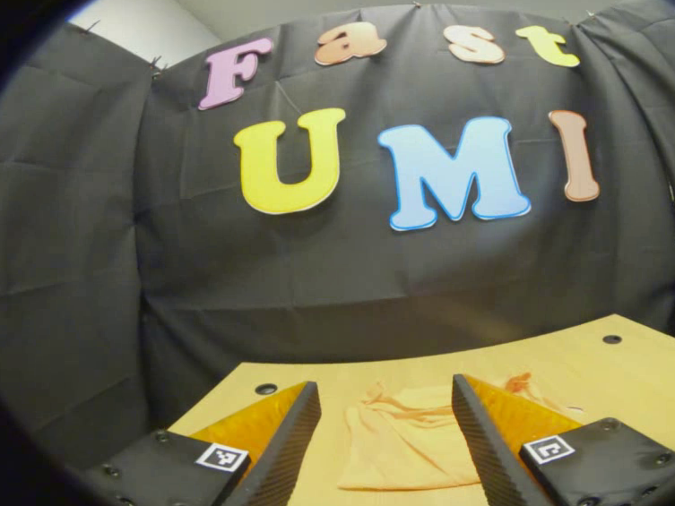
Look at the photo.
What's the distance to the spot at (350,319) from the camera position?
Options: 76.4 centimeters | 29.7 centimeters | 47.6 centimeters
76.4 centimeters
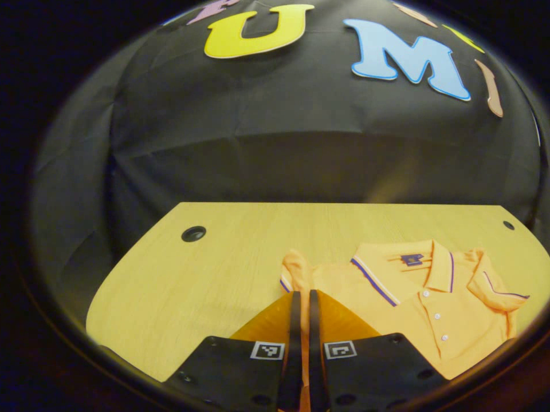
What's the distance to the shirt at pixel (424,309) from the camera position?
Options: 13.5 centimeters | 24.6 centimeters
13.5 centimeters
